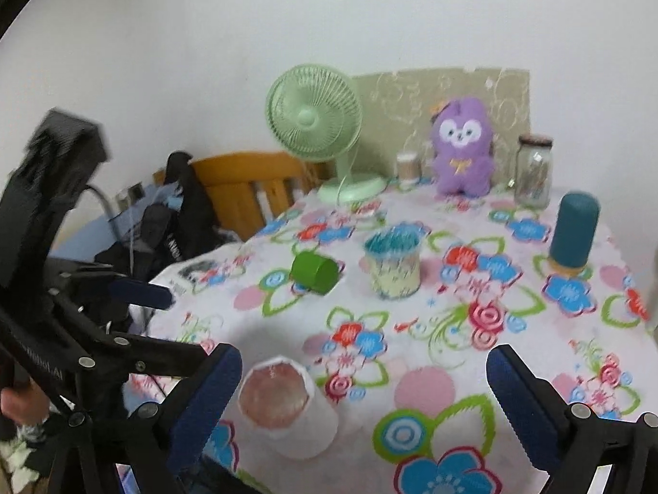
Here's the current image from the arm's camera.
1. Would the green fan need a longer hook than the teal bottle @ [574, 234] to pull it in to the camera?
yes
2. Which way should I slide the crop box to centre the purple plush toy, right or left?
right
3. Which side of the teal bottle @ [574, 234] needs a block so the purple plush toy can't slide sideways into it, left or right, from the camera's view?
left
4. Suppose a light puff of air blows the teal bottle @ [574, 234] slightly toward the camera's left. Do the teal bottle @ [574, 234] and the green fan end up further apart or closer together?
closer together
